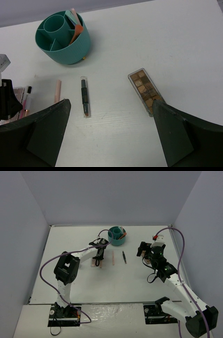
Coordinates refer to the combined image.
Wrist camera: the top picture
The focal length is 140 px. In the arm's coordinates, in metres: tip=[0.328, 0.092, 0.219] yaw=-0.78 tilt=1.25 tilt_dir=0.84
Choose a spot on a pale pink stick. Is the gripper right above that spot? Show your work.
Pale pink stick: pixel (57, 90)
Where the gripper would land: (126, 123)
Offset right in the picture ≈ -0.205 m
Offset up in the picture ≈ 0.101 m
Picture right, in the arm's axes = (cos(yaw), sin(yaw)) = (cos(-0.78), sin(-0.78)) = (0.711, -0.703)
Picture up, in the arm's axes = (-sin(yaw), cos(yaw)) = (0.703, 0.711)
Move = offset right × picture right + offset up × picture up = -0.205 × (0.711, -0.703) + 0.101 × (0.703, 0.711) = (-0.075, 0.216) m
New position = tip + move = (0.328, 0.092) + (-0.075, 0.216) = (0.253, 0.308) m
Distance to move = √((-0.075)² + 0.216²) = 0.229 m
Lined up (within 0.02 m)? 0.229 ≥ 0.02, so no
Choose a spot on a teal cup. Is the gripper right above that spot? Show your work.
Teal cup: pixel (66, 52)
Where the gripper would land: (126, 123)
Offset right in the picture ≈ -0.148 m
Offset up in the picture ≈ 0.182 m
Picture right, in the arm's axes = (cos(yaw), sin(yaw)) = (cos(-0.78), sin(-0.78)) = (0.711, -0.703)
Picture up, in the arm's axes = (-sin(yaw), cos(yaw)) = (0.703, 0.711)
Move = offset right × picture right + offset up × picture up = -0.148 × (0.711, -0.703) + 0.182 × (0.703, 0.711) = (0.023, 0.233) m
New position = tip + move = (0.328, 0.092) + (0.023, 0.233) = (0.351, 0.325) m
Distance to move = √(0.023² + 0.233²) = 0.234 m
Lined up (within 0.02 m)? 0.234 ≥ 0.02, so no
